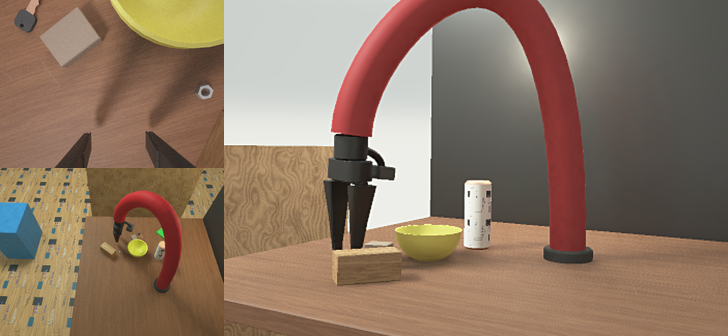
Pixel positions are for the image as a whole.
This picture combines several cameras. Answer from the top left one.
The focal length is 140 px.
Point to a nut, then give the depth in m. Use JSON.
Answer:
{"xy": [207, 92], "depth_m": 0.136}

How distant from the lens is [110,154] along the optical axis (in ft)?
0.49

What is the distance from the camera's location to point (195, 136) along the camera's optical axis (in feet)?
0.47

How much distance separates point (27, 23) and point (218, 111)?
0.701 feet

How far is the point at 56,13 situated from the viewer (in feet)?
0.45

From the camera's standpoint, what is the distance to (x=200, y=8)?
0.407 feet

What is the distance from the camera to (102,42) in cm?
13.7

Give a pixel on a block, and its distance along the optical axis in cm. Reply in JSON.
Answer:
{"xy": [71, 38], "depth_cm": 11.9}

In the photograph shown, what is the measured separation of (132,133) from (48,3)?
16.1 cm

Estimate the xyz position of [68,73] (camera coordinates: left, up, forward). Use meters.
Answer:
(0.045, 0.011, 0.142)

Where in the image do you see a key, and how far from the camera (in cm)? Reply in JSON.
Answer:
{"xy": [30, 12], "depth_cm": 13.4}

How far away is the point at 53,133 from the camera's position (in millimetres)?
151

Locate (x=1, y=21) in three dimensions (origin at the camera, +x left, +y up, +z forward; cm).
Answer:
(11.6, 6.5, 13.9)

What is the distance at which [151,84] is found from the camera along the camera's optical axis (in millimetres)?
140

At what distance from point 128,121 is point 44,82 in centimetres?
9.9

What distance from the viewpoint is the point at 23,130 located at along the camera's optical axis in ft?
0.50

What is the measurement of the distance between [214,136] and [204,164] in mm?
30
